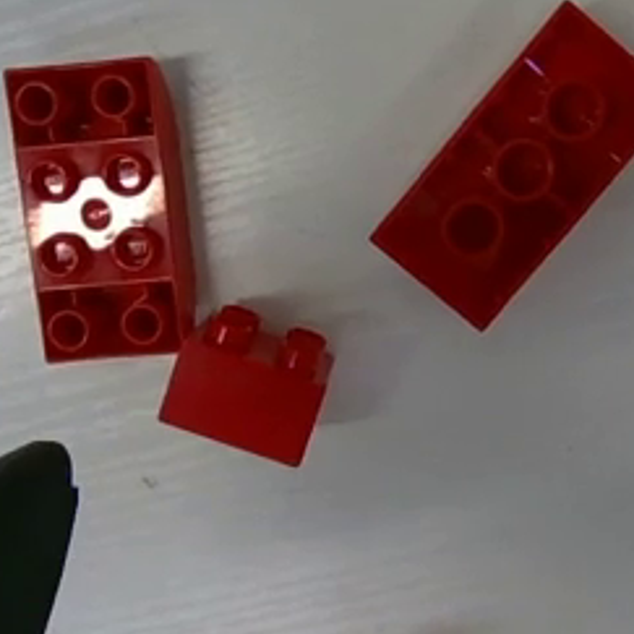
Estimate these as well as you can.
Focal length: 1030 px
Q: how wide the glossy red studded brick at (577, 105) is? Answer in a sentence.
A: Side to side, the width of the glossy red studded brick at (577, 105) is about 3.1cm.
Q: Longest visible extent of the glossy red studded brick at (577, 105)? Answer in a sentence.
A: The real-world length of the glossy red studded brick at (577, 105) comes to approximately 6.2cm.
